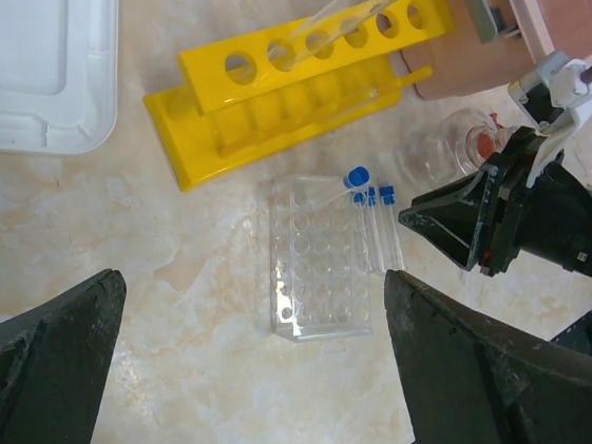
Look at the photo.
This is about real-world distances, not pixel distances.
dist the spot at x=13, y=352 to the spot at x=489, y=306 ... 510 millimetres
the spot at x=489, y=306 depth (from camera) ... 513 millimetres
the spot at x=356, y=203 / the spot at x=319, y=43 distance ... 165 millimetres
the spot at x=165, y=209–the spot at x=511, y=364 distance ... 298 millimetres
closer to viewer the spot at x=319, y=43 vs the spot at x=511, y=364 ... the spot at x=511, y=364
shallower of the spot at x=13, y=352 and the spot at x=165, y=209 ... the spot at x=13, y=352
the spot at x=356, y=203 camera depth ... 429 millimetres
